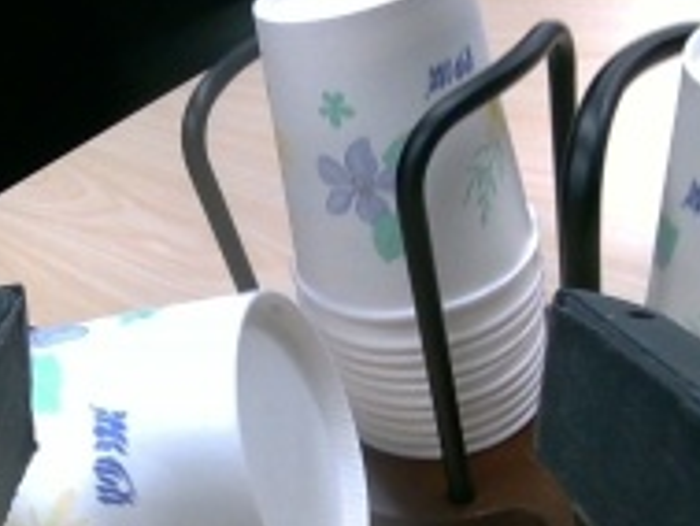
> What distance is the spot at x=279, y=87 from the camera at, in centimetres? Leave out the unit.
20.0
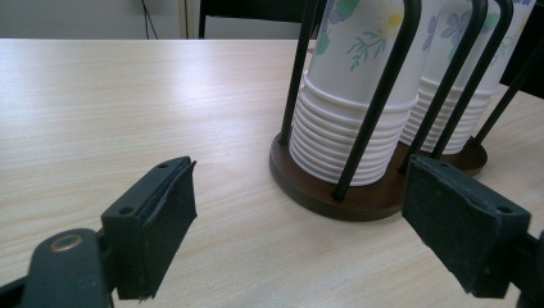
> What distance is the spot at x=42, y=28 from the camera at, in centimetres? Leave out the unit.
115.2
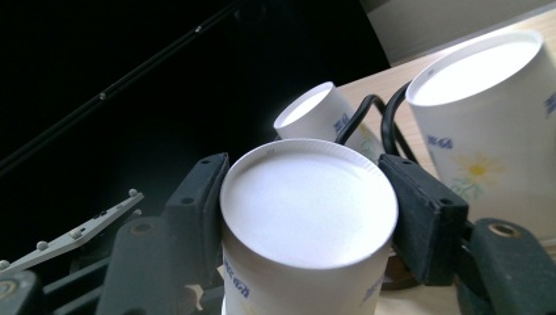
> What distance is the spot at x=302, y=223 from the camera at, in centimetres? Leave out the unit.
7.8
